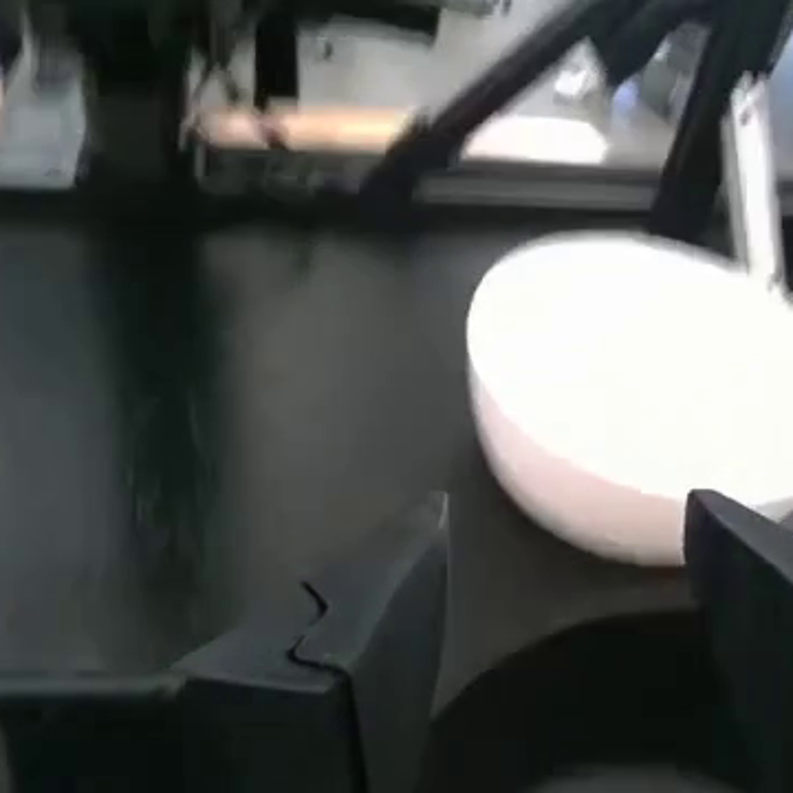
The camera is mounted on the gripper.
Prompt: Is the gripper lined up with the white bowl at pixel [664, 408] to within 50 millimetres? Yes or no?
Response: no

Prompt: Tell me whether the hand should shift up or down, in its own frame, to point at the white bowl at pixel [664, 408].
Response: down

